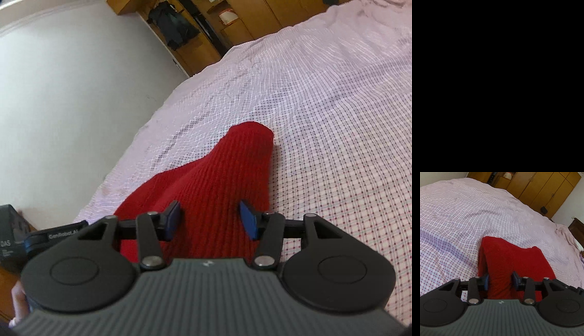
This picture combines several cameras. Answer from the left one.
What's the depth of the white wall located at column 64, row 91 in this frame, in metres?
roughly 1.574 metres
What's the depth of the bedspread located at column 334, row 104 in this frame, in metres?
roughly 0.231 metres
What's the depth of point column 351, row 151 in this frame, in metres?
roughly 0.169 metres
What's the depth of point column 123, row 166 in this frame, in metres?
roughly 0.744 metres
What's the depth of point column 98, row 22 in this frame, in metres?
roughly 1.978 metres
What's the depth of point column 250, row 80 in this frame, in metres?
roughly 0.533 metres
